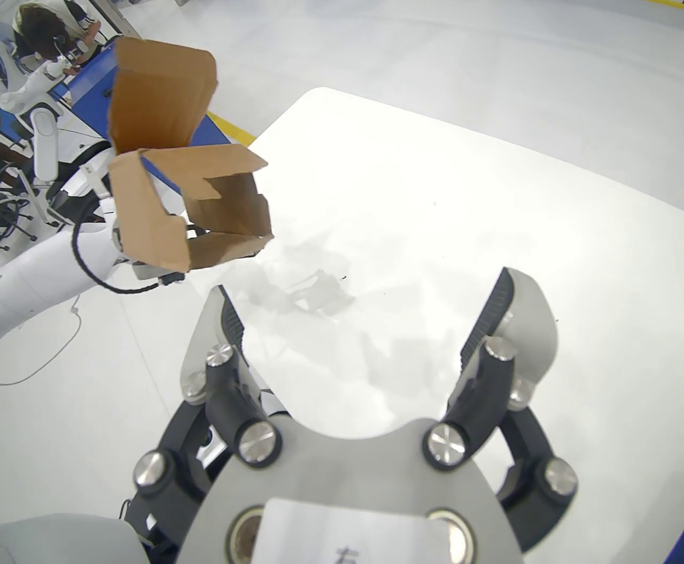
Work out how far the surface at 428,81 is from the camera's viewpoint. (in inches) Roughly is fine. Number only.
66
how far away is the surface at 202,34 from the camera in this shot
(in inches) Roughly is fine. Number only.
129
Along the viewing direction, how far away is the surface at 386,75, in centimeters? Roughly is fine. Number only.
181
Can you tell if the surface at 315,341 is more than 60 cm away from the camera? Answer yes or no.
No
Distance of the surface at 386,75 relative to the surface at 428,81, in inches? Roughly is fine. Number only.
13
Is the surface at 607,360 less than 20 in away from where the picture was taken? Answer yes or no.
Yes
